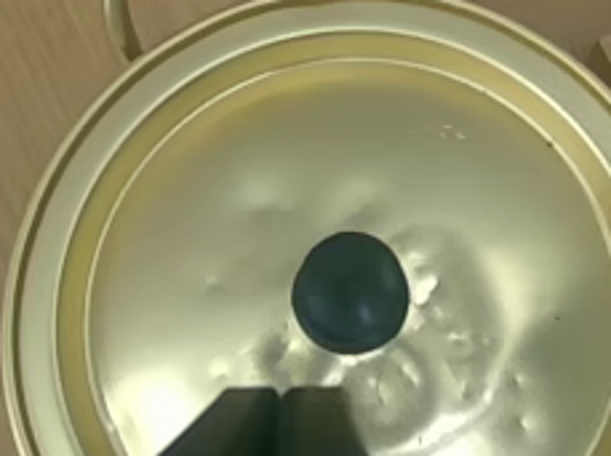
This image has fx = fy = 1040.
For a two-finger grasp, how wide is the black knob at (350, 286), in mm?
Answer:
26
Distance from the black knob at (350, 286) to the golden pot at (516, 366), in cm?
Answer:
4.9
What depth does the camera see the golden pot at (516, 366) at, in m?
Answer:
0.249
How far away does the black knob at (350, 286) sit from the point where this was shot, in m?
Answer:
0.228
